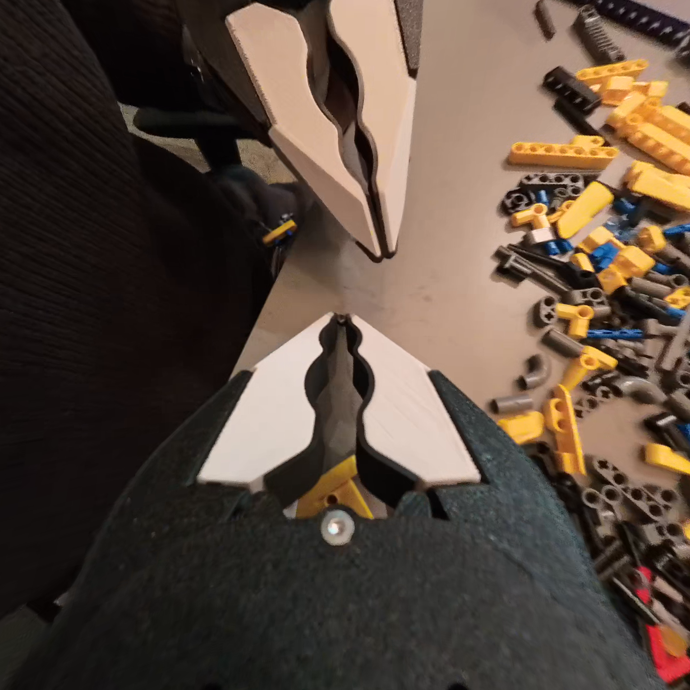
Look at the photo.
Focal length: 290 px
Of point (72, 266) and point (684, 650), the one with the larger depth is point (72, 266).
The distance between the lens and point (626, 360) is 139 millimetres.
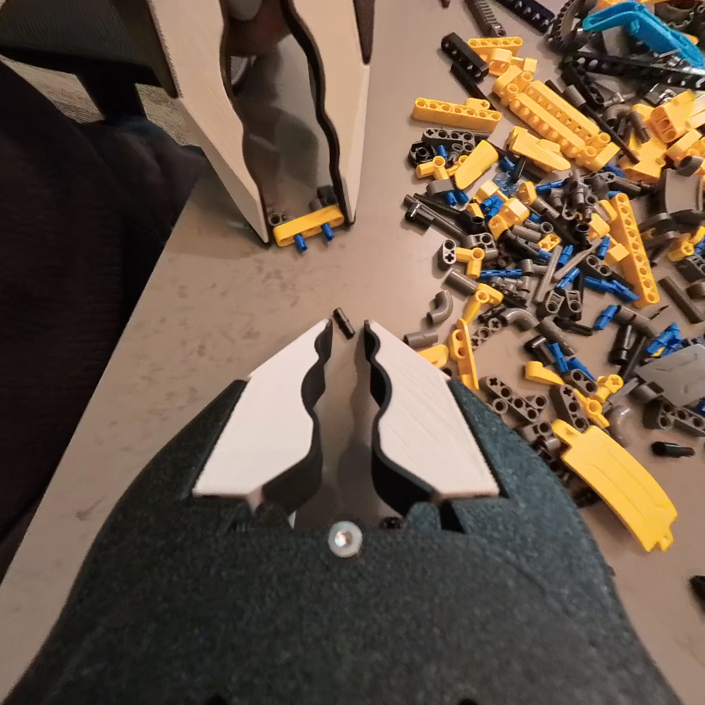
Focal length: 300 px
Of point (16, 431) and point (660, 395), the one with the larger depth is point (16, 431).
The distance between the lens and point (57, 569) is 123 millimetres.
